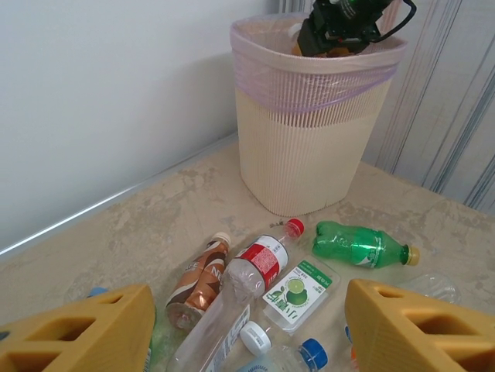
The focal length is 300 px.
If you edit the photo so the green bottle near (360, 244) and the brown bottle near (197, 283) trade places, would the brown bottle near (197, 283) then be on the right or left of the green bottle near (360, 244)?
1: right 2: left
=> 1
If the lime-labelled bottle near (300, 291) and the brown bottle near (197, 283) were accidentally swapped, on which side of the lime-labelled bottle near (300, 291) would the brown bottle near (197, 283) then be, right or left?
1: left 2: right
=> 2
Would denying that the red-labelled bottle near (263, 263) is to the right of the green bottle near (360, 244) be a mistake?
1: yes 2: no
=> 2
